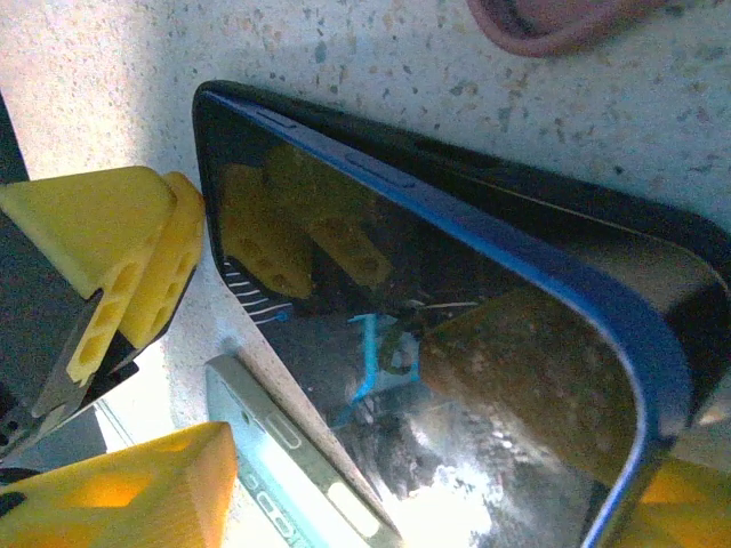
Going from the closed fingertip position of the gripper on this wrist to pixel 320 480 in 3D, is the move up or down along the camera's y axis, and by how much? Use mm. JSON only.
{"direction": "down", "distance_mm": 41}

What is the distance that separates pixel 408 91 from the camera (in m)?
0.098

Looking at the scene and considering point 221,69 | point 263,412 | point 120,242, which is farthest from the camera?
point 263,412

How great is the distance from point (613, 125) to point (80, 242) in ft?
0.400

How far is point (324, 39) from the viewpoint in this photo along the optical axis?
111 mm

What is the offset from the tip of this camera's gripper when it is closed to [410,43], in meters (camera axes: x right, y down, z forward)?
(0.008, -0.084, 0.001)

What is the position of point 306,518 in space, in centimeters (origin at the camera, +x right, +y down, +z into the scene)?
(-2.8, 11.0, 20.4)

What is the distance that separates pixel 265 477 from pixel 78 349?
0.138m

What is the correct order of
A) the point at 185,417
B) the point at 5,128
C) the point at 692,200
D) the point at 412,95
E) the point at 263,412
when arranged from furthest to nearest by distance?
the point at 5,128, the point at 185,417, the point at 263,412, the point at 412,95, the point at 692,200

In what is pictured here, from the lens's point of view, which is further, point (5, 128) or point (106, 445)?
point (106, 445)

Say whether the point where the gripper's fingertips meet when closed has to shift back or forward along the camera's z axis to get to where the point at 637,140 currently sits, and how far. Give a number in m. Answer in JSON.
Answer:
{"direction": "back", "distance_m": 0.023}

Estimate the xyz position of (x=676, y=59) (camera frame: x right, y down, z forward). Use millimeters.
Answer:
(45, -32, 64)

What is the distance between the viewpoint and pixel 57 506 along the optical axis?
62 millimetres

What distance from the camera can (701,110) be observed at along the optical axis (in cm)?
6.4

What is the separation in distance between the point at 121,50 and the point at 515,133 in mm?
193

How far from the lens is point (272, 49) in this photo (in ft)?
0.412

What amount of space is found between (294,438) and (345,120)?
12.7 cm

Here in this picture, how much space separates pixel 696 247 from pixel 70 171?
0.381 meters

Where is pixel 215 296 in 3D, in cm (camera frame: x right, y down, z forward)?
(-7.0, 0.8, 20.5)

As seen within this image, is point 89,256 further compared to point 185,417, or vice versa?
point 185,417

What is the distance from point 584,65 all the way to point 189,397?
11.24 inches

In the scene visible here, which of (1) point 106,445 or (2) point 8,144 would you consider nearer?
(2) point 8,144

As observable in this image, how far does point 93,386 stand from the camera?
159 mm

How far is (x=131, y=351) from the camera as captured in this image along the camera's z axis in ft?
0.538

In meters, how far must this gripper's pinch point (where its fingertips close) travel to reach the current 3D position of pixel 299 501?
0.134

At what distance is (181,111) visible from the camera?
6.88 inches

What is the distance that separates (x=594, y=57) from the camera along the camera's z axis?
7.1cm
